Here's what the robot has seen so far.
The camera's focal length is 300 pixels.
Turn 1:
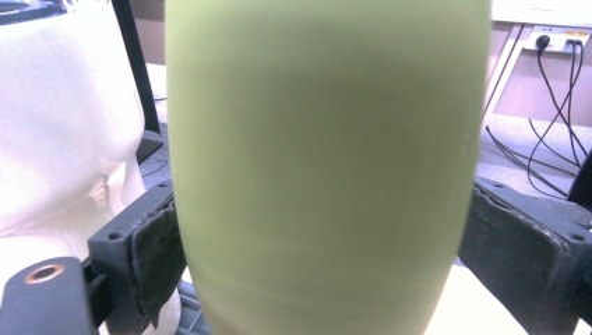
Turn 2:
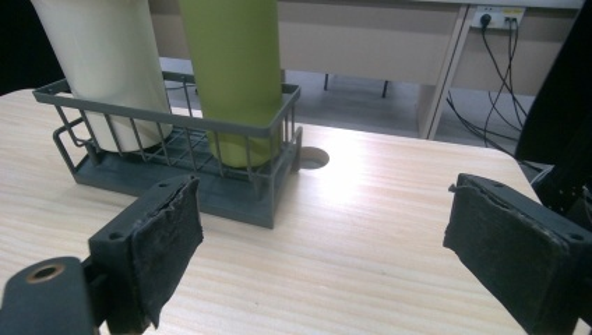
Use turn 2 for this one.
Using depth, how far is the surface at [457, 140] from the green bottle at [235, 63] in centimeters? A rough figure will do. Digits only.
170
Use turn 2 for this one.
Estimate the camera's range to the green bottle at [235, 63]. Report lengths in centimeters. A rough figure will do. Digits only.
21
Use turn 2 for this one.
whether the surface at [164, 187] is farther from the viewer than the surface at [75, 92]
No
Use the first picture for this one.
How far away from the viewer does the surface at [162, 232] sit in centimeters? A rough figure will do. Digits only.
7
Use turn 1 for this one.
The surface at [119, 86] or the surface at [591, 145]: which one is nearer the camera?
surface at [119, 86]
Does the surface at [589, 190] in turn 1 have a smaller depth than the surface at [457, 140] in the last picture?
Yes
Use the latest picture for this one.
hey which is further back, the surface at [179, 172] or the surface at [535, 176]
surface at [535, 176]
